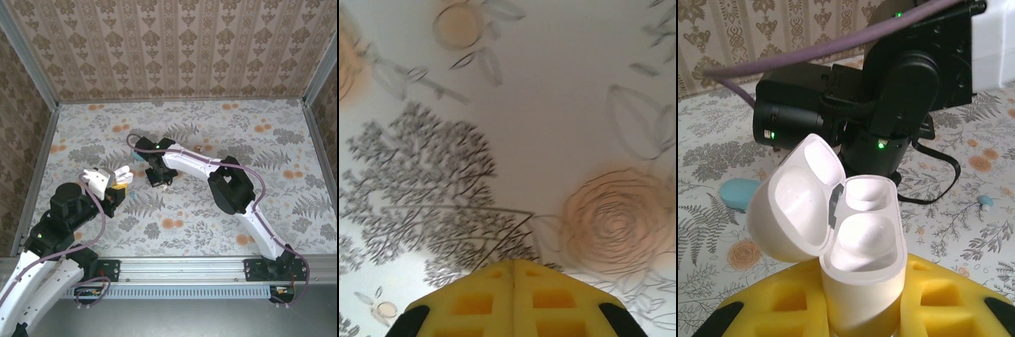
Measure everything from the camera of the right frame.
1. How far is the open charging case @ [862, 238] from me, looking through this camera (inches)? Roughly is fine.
3 in.
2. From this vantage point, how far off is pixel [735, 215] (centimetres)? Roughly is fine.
38 cm.
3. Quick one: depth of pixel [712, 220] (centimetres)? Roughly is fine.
38 cm.
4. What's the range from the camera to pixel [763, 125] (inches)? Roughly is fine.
8 in.
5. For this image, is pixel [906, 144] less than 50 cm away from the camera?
Yep.
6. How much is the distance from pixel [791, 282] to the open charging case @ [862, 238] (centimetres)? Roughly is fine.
2 cm.
